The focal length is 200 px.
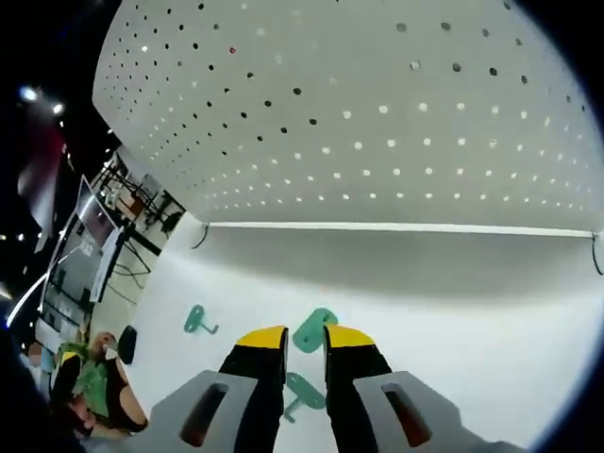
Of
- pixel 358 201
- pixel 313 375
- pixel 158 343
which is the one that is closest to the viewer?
pixel 313 375

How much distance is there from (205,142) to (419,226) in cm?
23.4

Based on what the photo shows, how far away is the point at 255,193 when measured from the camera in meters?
0.22

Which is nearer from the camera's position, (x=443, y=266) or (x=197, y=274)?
(x=443, y=266)

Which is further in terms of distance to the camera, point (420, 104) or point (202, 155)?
point (202, 155)

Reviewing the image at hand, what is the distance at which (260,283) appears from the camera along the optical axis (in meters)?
0.23

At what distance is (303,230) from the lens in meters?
0.25

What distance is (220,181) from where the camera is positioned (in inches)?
8.83

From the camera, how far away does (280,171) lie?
0.18 meters

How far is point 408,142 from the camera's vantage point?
112 millimetres

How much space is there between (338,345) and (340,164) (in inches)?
5.03

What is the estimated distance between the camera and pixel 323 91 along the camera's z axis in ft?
0.33

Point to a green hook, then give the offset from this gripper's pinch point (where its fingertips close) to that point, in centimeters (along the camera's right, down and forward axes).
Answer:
[312,329], offset (-0.4, 2.9, 3.3)

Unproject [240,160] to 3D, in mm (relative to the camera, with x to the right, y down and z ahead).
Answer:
(-65, -72, 183)

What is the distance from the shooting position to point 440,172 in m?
0.12

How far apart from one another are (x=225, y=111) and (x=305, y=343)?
21.1cm

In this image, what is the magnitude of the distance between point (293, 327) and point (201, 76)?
237 millimetres

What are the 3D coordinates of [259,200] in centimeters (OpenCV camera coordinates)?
(-5.5, -3.9, 23.4)
